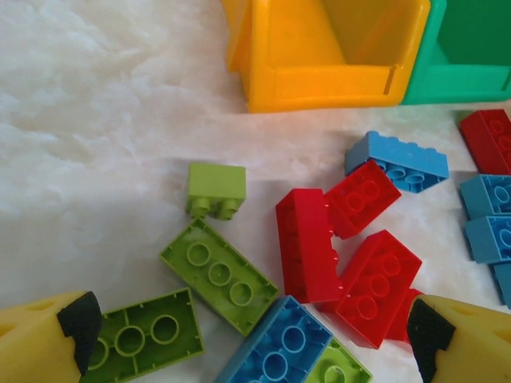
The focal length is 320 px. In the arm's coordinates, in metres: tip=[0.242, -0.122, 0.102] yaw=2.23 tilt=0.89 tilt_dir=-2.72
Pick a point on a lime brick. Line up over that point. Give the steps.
Lime brick: pixel (219, 275)
Going straight down, the gripper lands at: (206, 317)
Offset right in the picture ~ 0.005 m
Offset up in the picture ~ 0.021 m
Picture right, in the arm's axes = (cos(yaw), sin(yaw)) = (cos(2.23), sin(2.23)) = (-0.612, 0.790)
Picture up, in the arm's axes = (-sin(yaw), cos(yaw)) = (-0.790, -0.612)
Move = offset right * picture right + offset up * picture up = 0.005 * (-0.612, 0.790) + 0.021 * (-0.790, -0.612) = (-0.020, -0.009) m
New position = tip + move = (0.242, -0.122) + (-0.020, -0.009) = (0.222, -0.131) m
Distance to move = sqrt((-0.020)**2 + (-0.009)**2) = 0.022 m
Lined up before moving (within 0.02 m)? 0.022 >= 0.02, so no
